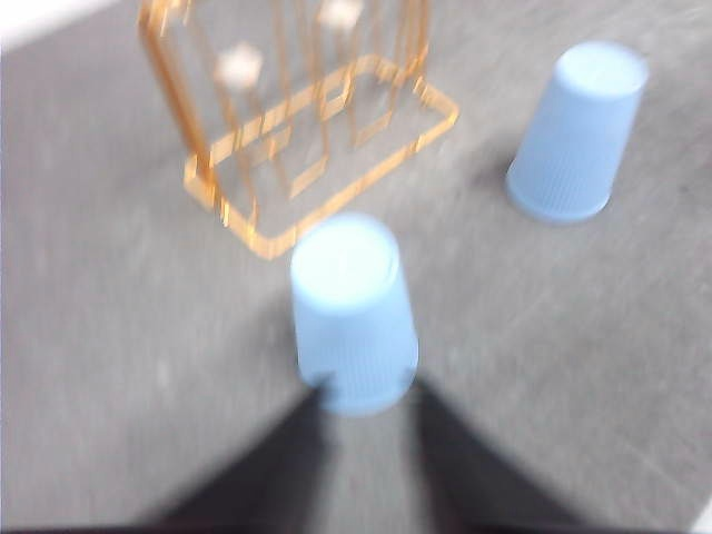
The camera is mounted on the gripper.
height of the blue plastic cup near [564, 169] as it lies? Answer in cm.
11.3

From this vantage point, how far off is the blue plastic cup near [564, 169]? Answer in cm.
38.0

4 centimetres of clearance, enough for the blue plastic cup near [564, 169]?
No.

